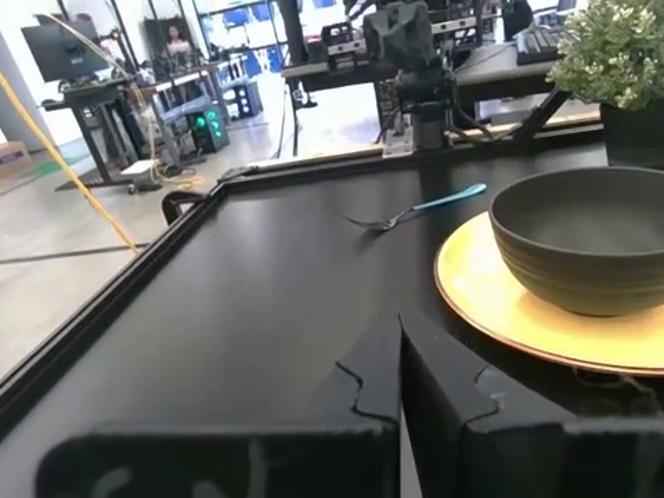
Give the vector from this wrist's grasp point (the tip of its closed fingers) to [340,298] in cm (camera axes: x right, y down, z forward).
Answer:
(-0.8, 2.7, 31.7)

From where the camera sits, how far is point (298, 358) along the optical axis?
36.1cm

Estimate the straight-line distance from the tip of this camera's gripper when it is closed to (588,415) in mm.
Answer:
206

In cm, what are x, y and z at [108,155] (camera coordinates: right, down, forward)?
(-222.0, -93.0, 458.9)

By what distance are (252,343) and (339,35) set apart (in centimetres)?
37.8

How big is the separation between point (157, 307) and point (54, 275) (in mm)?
2885

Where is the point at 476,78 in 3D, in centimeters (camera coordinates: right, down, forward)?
(32.0, -37.8, 97.3)

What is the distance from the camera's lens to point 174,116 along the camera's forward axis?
4696 mm

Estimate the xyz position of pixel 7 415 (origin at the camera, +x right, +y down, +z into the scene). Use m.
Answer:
(-0.263, 0.135, 0.375)

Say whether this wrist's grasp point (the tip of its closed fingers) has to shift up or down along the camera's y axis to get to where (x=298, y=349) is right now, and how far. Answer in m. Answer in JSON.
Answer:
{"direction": "down", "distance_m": 0.063}

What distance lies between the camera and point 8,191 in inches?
212.36

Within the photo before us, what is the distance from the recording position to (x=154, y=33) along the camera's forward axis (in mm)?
4631

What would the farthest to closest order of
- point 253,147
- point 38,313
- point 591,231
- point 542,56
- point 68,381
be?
point 253,147 → point 38,313 → point 542,56 → point 68,381 → point 591,231

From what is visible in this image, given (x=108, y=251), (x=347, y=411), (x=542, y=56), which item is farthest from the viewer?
(x=108, y=251)

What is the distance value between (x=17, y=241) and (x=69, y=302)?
1.658 m

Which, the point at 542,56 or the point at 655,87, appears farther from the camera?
the point at 542,56

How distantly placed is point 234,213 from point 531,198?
0.465 metres

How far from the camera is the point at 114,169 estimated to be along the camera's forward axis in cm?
462.7

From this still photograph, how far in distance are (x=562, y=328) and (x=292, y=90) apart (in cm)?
106.7

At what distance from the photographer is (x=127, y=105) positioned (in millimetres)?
4609

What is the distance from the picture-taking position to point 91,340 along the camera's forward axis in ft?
1.494

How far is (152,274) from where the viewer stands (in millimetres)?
567

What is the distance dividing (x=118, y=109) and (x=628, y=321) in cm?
503.6

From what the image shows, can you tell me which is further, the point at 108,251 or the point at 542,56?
the point at 108,251

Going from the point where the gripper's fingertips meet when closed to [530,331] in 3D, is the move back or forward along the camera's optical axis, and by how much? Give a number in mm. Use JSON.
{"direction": "forward", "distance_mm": 190}

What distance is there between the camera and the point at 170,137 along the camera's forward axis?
180.01 inches
